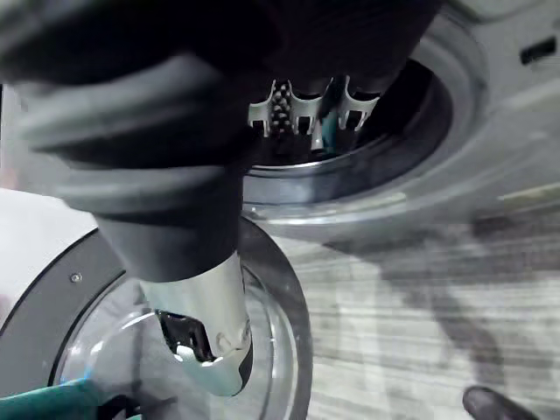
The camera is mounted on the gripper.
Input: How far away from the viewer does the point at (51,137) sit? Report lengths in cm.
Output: About 4.8 cm.
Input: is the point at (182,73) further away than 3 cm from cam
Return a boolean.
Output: True
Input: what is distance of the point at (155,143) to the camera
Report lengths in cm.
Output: About 4.8 cm.
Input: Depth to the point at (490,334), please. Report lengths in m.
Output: About 0.498 m.
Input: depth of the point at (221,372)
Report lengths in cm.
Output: About 7.4 cm.
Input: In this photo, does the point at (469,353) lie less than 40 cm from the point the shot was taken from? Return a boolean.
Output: False
